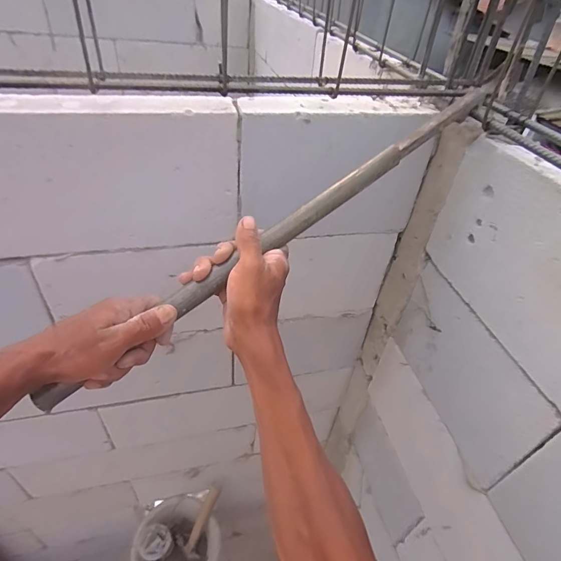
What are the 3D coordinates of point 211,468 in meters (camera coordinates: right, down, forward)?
(-0.210, 0.573, 1.135)

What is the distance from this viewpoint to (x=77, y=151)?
454 mm

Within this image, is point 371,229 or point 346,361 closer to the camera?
point 371,229

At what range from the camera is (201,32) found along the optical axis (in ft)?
5.322

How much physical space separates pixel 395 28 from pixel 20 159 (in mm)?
1088

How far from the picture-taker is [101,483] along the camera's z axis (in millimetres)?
1010

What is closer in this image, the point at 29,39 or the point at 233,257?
the point at 233,257

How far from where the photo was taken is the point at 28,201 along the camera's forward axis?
48.7 cm

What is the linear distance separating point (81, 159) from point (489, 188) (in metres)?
0.517

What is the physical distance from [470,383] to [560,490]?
0.516 feet

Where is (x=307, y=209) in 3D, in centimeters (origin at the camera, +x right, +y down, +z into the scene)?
(3.0, -8.1, 42.4)

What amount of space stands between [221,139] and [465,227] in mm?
358

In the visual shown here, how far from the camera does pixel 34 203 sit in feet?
1.603

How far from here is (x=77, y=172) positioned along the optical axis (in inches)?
18.61

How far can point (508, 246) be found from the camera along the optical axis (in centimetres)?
46.1

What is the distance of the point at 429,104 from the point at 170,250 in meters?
0.448

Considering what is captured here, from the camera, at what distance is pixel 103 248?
1.795 feet

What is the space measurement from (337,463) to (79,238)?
35.90 inches

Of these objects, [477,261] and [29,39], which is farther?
[29,39]

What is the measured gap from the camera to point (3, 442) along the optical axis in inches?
30.19

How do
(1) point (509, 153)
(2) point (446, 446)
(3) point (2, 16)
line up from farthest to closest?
(3) point (2, 16)
(2) point (446, 446)
(1) point (509, 153)

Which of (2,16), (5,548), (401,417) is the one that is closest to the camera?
(401,417)

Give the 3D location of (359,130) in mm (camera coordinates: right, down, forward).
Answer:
(111, -210, 522)
